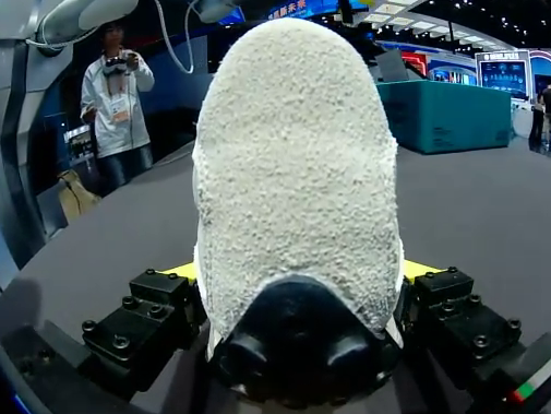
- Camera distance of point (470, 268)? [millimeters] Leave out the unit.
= 116
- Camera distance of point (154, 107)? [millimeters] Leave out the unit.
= 2283
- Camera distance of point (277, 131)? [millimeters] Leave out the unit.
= 63
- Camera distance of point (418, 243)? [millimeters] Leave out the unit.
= 157
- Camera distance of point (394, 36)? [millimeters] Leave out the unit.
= 4365
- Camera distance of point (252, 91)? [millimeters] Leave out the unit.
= 62
